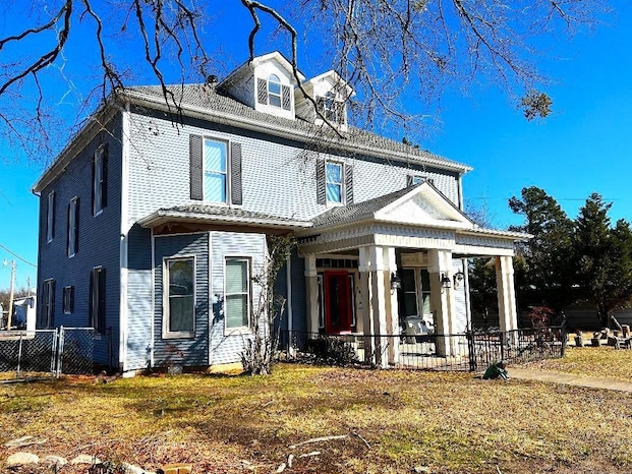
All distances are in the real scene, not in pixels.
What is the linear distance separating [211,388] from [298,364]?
3.58m

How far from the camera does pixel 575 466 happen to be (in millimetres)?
4998

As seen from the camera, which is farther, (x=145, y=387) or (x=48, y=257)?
(x=48, y=257)

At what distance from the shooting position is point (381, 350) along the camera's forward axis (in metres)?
12.2

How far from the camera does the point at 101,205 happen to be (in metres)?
13.8

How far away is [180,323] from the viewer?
12.3 meters

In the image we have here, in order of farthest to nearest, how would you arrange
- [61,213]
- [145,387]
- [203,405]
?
[61,213] > [145,387] > [203,405]

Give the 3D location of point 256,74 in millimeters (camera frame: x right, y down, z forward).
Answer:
(-1848, -5078, 15734)

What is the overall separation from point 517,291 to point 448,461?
941 inches

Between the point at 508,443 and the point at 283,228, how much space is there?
921cm

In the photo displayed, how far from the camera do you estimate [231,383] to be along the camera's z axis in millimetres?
10234

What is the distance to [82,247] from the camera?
599 inches

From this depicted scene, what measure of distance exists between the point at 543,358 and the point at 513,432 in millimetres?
8231

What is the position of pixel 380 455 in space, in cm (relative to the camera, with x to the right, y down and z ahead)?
(68, 231, 532)

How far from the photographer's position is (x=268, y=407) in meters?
7.76

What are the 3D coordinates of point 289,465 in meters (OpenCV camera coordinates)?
(-0.27, 2.29, 5.02)

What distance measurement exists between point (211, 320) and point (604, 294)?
19038 mm

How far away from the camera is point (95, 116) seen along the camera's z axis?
741cm

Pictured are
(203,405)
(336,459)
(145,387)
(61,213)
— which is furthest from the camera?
(61,213)

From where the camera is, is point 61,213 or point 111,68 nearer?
point 111,68

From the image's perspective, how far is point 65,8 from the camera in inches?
242

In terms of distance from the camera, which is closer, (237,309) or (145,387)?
(145,387)

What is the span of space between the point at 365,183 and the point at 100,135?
828cm
